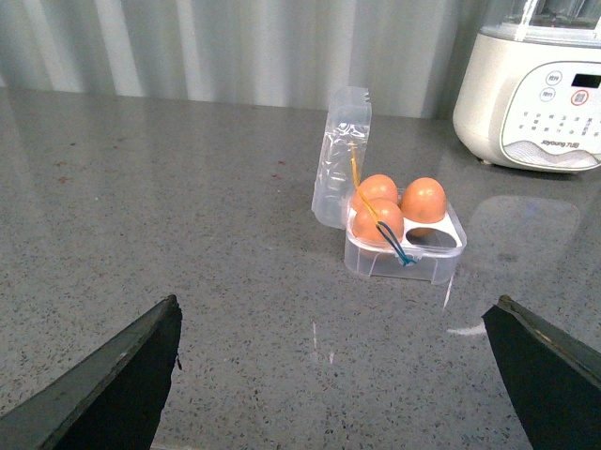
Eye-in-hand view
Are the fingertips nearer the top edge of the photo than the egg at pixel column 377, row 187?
no
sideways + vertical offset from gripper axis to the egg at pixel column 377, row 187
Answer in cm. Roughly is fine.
6 centimetres right and 6 centimetres down
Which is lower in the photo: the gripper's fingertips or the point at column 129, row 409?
the point at column 129, row 409
